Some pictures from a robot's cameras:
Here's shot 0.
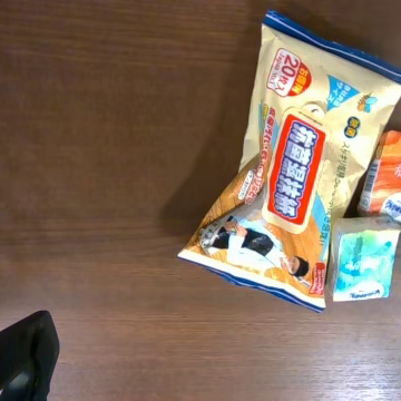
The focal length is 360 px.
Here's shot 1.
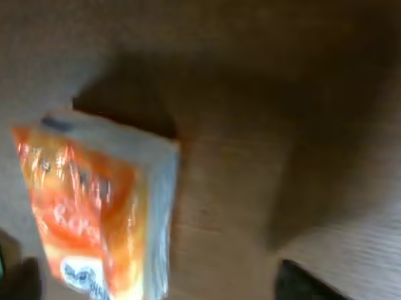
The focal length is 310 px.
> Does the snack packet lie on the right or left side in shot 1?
left
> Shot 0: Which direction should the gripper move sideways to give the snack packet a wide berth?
left
